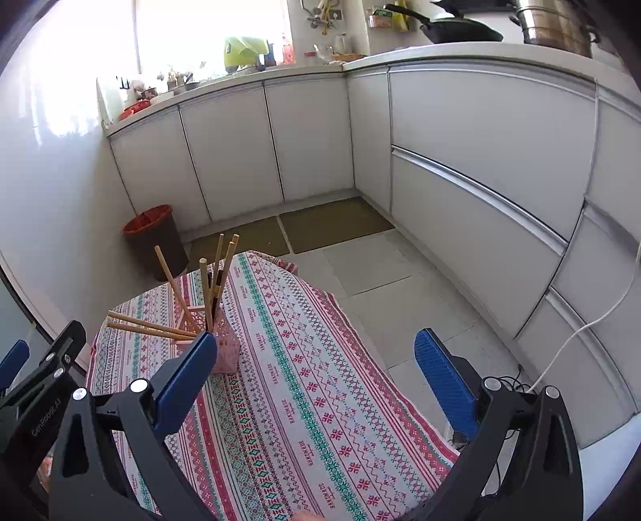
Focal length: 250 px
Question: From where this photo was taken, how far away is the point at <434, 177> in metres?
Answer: Close to 0.69 m.

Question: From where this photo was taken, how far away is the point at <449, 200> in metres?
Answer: Close to 0.66 m.

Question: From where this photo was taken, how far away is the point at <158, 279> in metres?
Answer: Close to 1.04 m.

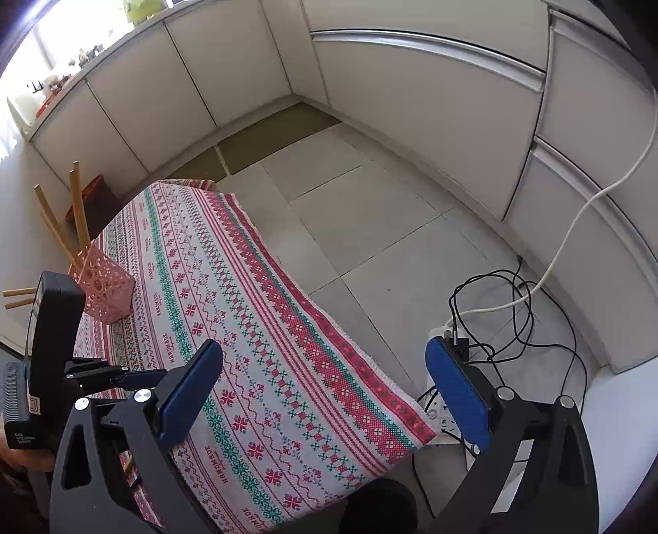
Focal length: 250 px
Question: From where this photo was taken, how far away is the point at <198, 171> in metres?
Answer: Close to 0.98 m.

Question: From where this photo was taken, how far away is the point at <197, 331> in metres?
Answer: Close to 0.25 m.

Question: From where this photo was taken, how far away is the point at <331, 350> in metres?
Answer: Close to 0.22 m.

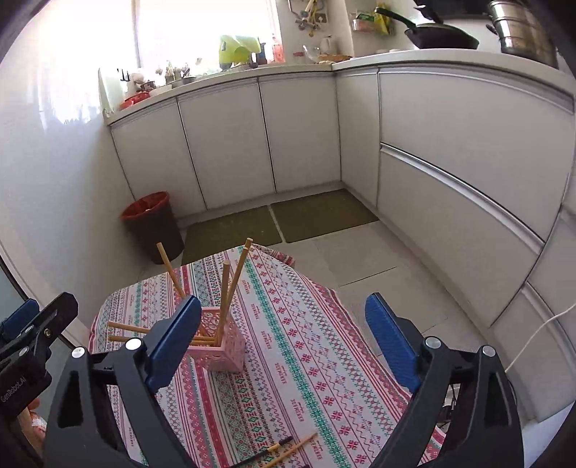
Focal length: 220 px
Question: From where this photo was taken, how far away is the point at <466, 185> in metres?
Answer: Close to 0.47 m.

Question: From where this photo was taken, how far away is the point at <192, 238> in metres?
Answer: Close to 1.15 m.

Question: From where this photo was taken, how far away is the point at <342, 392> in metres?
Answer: Close to 0.28 m.

